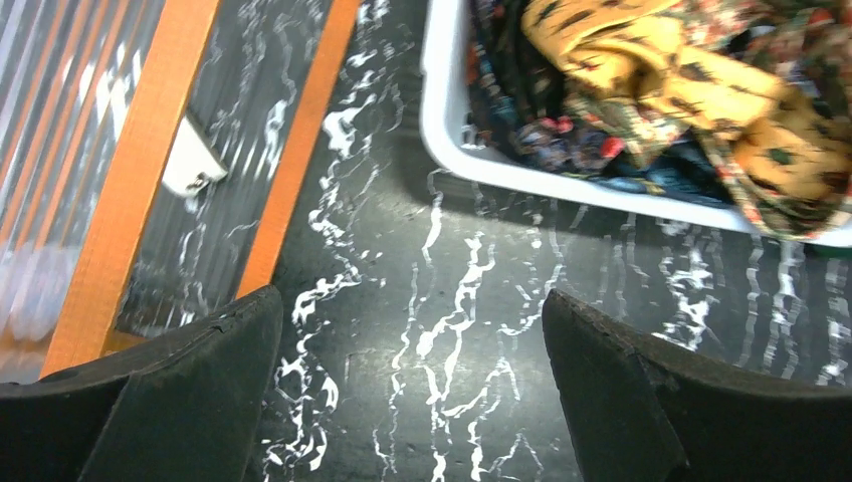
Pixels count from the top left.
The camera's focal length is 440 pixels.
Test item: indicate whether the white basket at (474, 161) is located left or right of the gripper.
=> right
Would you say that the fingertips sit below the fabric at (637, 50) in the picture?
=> yes
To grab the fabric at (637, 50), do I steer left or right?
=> right
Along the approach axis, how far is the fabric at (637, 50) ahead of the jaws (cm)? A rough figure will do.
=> 16 cm
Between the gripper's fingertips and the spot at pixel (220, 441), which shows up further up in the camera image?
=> the gripper's fingertips
